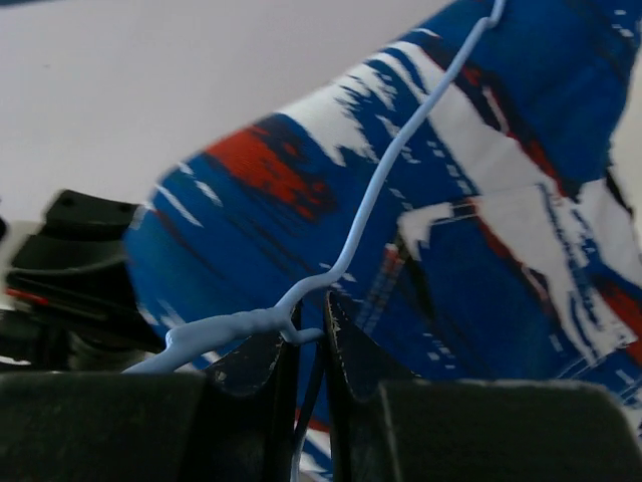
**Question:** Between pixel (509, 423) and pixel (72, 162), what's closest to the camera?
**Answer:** pixel (509, 423)

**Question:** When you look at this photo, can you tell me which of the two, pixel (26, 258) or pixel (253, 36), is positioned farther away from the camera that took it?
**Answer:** pixel (253, 36)

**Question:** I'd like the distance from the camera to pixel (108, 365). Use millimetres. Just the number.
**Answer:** 260

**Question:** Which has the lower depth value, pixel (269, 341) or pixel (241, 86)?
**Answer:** pixel (269, 341)

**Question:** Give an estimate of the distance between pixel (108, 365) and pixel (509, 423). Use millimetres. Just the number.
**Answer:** 285

